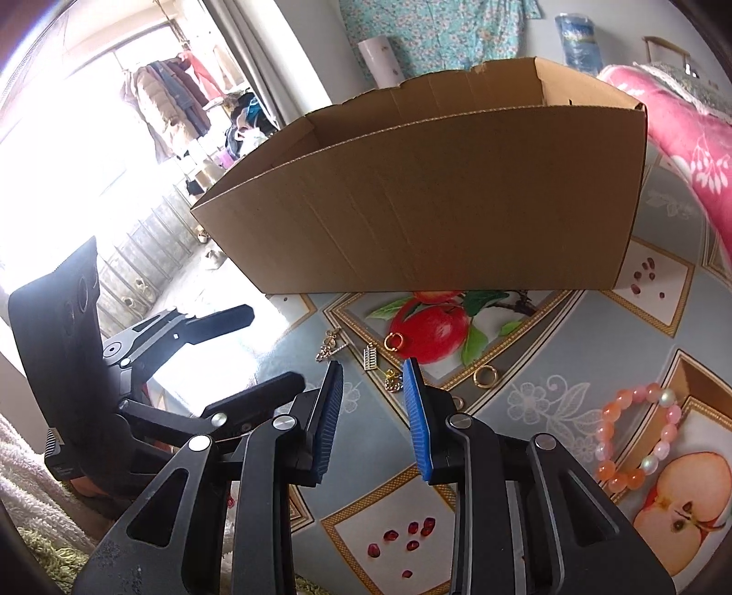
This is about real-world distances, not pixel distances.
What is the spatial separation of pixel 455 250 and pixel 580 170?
8.1cm

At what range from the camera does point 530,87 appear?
0.196 m

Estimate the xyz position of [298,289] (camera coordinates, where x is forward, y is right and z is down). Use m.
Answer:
(0.237, -0.065, -0.011)

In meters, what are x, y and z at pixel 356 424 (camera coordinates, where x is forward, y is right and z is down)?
(0.149, -0.010, 0.070)

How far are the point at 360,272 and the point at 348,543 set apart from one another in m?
0.168

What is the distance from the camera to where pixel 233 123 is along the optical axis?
1.677m

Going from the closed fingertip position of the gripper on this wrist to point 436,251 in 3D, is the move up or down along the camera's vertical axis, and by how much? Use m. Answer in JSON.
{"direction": "up", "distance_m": 0.065}

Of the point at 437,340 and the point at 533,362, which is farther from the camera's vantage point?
the point at 437,340

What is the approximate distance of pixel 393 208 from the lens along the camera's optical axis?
13.7 centimetres

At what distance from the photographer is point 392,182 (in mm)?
123

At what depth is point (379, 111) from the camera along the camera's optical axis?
278 mm

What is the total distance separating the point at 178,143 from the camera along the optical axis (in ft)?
4.592

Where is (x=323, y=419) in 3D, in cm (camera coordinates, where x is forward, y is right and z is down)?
(8.3, -1.6, 3.7)

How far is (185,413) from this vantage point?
0.207 meters

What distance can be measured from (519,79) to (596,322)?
25.3 cm

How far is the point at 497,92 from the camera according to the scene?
0.710ft

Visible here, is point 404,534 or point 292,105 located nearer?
point 404,534

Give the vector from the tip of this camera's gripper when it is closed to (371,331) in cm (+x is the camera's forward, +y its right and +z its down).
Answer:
(5.8, -0.3, -1.6)

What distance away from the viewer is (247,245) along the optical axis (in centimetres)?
20.2

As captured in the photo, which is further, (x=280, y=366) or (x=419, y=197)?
(x=280, y=366)

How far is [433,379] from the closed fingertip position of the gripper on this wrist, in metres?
0.038

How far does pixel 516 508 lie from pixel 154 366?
211mm

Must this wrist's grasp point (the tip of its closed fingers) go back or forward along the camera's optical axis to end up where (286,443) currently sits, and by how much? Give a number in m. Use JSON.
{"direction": "back", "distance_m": 0.060}

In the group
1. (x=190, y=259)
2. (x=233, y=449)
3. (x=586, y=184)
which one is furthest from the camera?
(x=190, y=259)

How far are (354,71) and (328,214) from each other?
209.2 centimetres

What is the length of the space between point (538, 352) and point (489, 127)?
0.374ft

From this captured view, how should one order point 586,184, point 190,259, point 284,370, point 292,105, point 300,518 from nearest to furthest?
point 586,184
point 300,518
point 284,370
point 292,105
point 190,259
